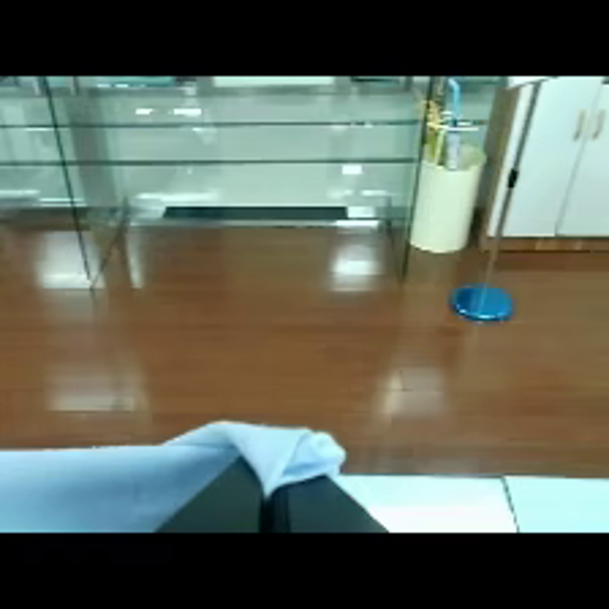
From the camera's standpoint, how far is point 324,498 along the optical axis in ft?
0.487

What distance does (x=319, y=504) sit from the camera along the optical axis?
0.475 feet

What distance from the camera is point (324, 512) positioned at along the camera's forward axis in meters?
0.140
